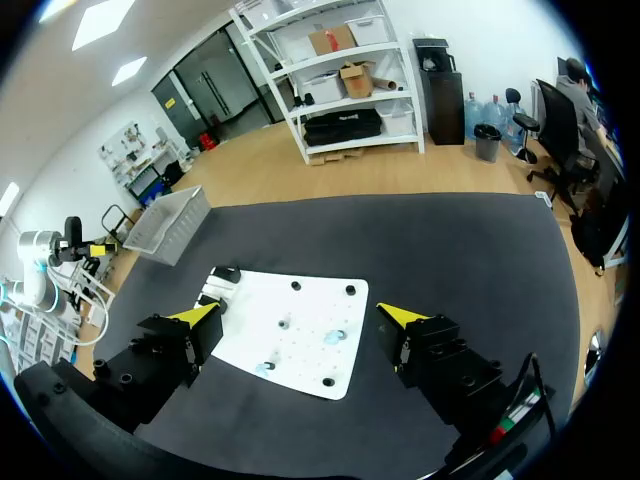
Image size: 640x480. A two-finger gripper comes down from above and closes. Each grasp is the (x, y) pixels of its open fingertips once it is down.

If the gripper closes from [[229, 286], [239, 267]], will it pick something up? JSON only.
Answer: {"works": true}

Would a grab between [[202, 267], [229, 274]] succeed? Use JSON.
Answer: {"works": false, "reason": "finger_hits_object"}

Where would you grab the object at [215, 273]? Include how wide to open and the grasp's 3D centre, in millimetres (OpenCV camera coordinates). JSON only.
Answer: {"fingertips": [[225, 291], [235, 263]], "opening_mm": 59, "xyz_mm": [-135, 77, 357]}

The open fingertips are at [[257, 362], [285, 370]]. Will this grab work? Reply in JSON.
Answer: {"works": false, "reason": "slips"}

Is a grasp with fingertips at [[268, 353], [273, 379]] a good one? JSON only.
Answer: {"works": true}

